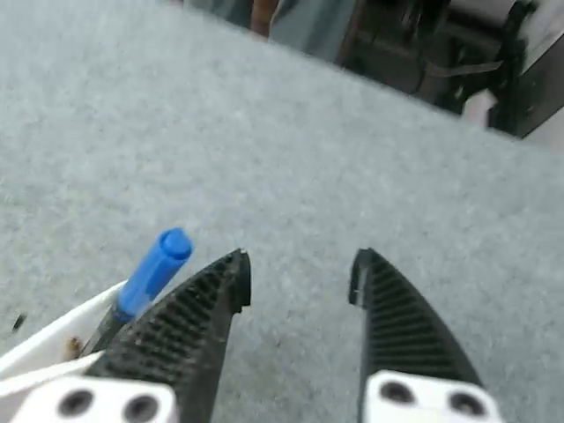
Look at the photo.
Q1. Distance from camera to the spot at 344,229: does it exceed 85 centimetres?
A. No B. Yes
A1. A.

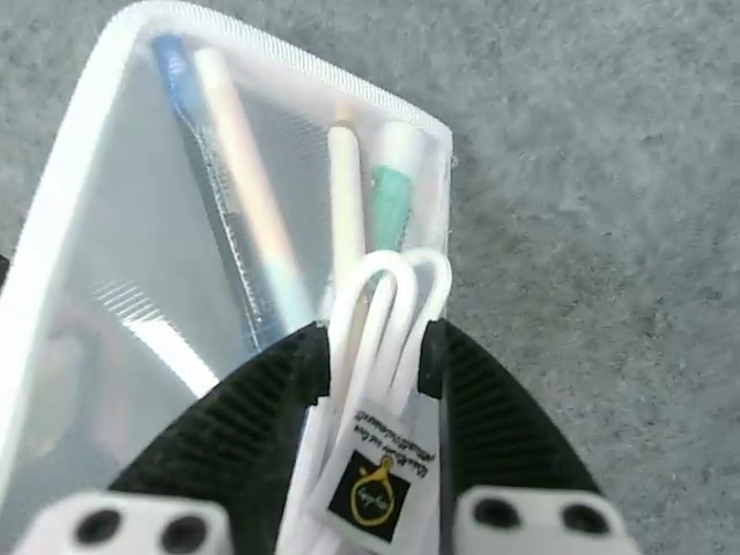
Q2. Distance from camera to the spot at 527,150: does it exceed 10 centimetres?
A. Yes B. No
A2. A.

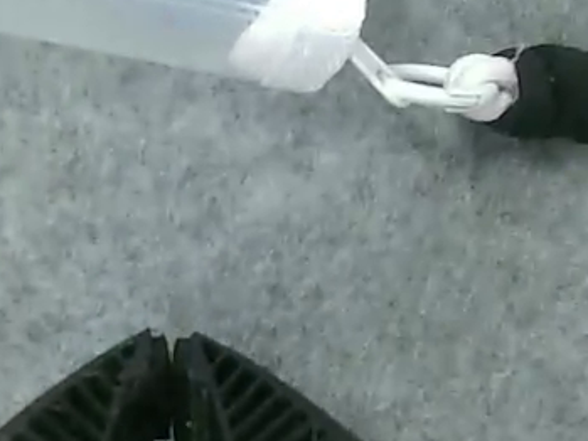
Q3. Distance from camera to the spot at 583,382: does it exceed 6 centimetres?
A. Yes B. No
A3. A.

